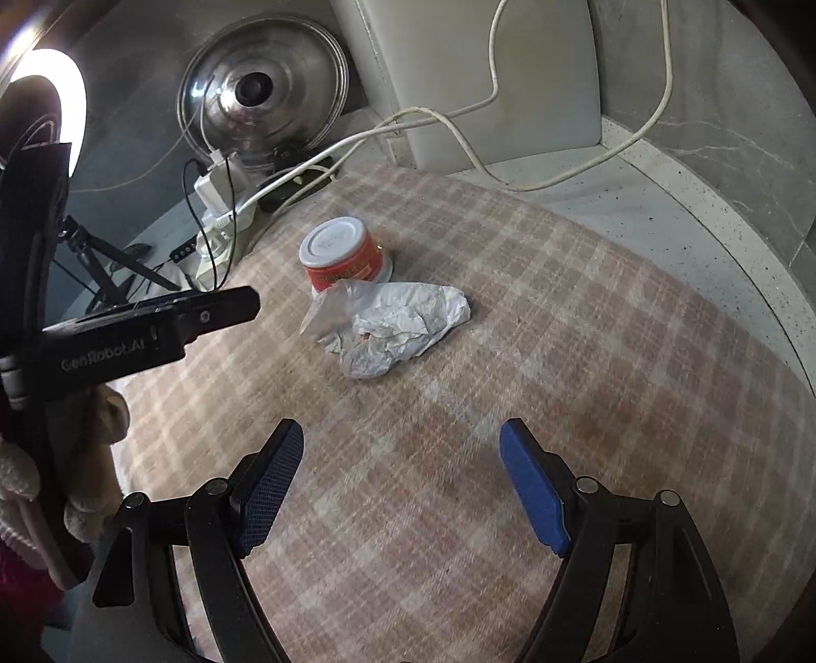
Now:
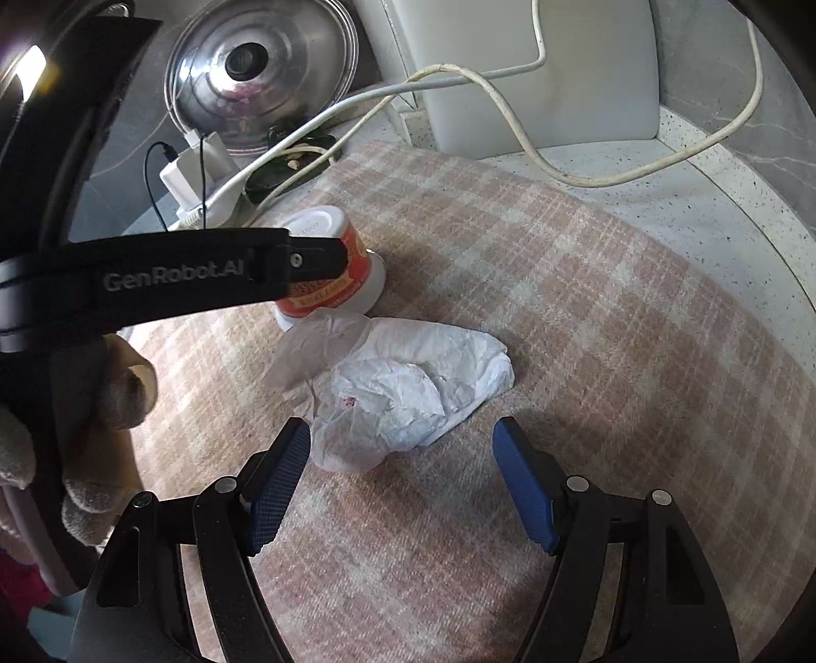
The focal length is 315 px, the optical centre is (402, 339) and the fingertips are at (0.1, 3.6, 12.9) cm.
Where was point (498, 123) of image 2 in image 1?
[462, 145]
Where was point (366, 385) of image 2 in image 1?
[377, 322]
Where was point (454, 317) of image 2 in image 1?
[431, 281]
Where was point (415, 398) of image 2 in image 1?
[409, 326]
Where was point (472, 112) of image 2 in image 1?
[441, 139]
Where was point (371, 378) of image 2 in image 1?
[380, 318]
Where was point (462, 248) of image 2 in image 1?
[436, 239]
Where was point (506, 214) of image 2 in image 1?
[466, 214]
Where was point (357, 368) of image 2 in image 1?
[371, 313]
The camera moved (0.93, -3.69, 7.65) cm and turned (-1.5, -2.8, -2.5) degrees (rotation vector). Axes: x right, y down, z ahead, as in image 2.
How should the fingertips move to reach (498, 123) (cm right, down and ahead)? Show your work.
In image 1: (462, 145)
Lens distortion: too large to triangulate
Depth by eye ~ 21.3 cm
Right of the camera ~ 8.2 cm
Down from the camera ~ -18.4 cm
Offset = (right, down, depth) - fingertips = (8.2, -18.4, 21.3) - (0.1, 3.6, 12.9) = (8.1, -22.0, 8.4) cm
Between the fingers? no
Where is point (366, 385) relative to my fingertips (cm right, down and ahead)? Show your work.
In image 1: (377, 322)
Lens distortion: small
With the camera's turn undone = (377, 322) rotated by (1.5, 2.8, 2.5) degrees = (393, 313)
Parallax in y = 313 - 385 = -72 px
Pixels from centre = 313 - 339 = -26 px
Depth = (focal length * move down - pixels from centre * move ahead) / parallax = (315 * (-3.69) - (-26) * 7.65) / (-72) = (-1162.35 - (-198.9)) / (-72) = -963.45 / (-72) = 13.4 cm
Right of the camera = (x - centre x) * depth / focal length = (366 - 402) * 13.4 / 315 = -1.5 cm
Down from the camera = (y - centre y) * depth / focal length = (385 - 339) * 13.4 / 315 = 2.0 cm
Offset = (right, down, depth) - fingertips = (-1.5, 2.0, 13.4) - (0.1, 3.6, 12.9) = (-1.6, -1.6, 0.5) cm
Between the fingers? maybe
